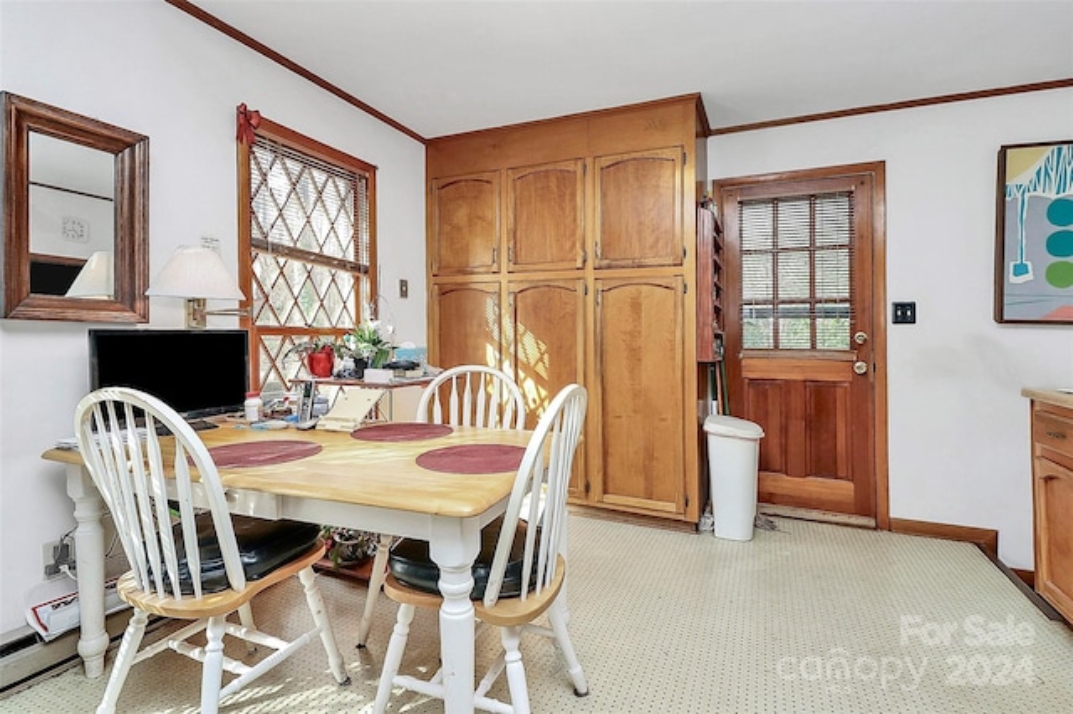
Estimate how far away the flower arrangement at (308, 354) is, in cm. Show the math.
Opposite edges: (284, 355), (340, 355)
True size ≈ 23.2 cm
Size in pixels = 340 - 284 = 56 px
Focal length ≈ 550 px
Depth = focal length * true size / size in pixels = 550 * 23.2 / 56 = 227.9 cm
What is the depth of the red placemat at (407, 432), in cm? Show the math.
Opposite edges: (351, 434), (452, 430)
True size ≈ 36.4 cm
Size in pixels = sqrt((452 - 351)^2 + (434 - 430)^2) = 101 px
Depth = focal length * true size / size in pixels = 550 * 36.4 / 101 = 198.2 cm
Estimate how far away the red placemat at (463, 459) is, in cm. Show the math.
Opposite edges: (415, 459), (521, 459)
True size ≈ 30.5 cm
Size in pixels = 521 - 415 = 106 px
Depth = focal length * true size / size in pixels = 550 * 30.5 / 106 = 158.3 cm
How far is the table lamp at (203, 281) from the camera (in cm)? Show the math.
Opposite edges: (172, 253), (246, 314)
True size ≈ 33.8 cm
Size in pixels = sqrt((246 - 172)^2 + (314 - 253)^2) = 96 px
Depth = focal length * true size / size in pixels = 550 * 33.8 / 96 = 193.6 cm
